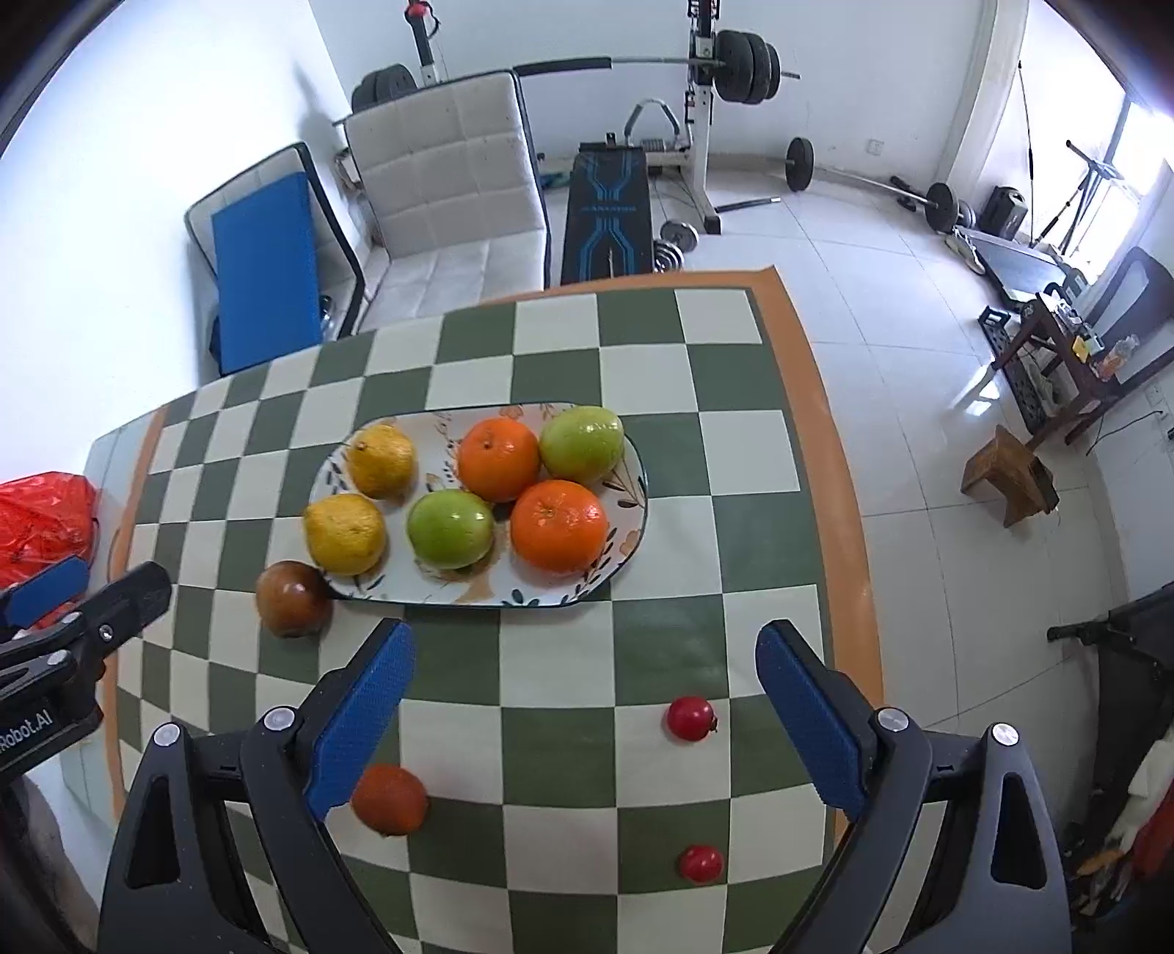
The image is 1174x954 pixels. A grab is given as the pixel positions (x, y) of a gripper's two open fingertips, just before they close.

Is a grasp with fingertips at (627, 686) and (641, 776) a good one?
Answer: No

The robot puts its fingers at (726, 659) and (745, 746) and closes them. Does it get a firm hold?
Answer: No

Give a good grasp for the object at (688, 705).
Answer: [[666, 747], [712, 688]]

